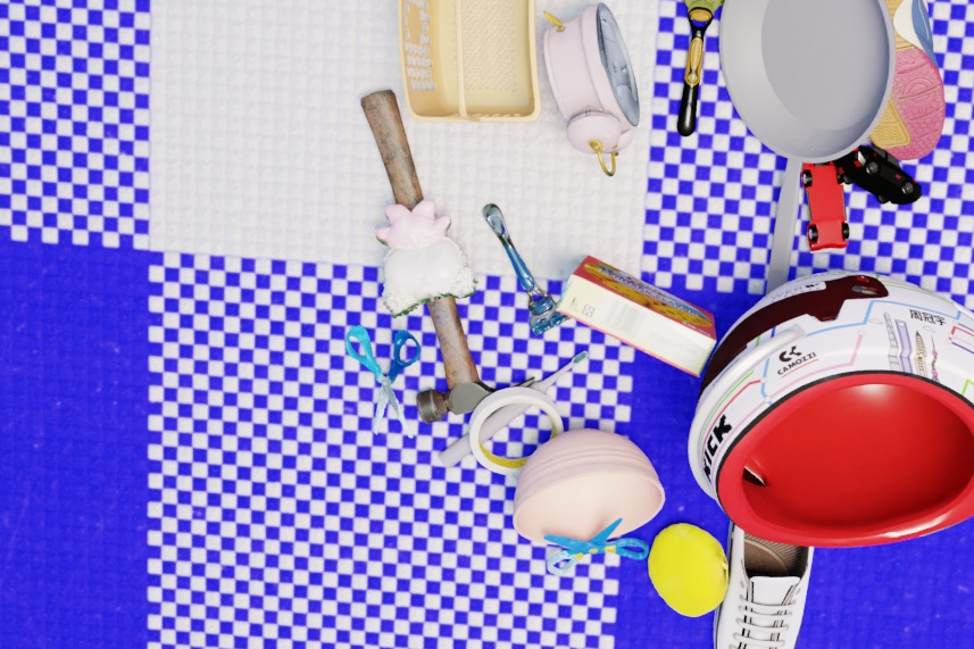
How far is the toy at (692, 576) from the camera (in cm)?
106.0
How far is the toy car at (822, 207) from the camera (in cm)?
102.5
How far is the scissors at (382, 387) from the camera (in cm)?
104.3
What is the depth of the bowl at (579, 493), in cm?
102.6
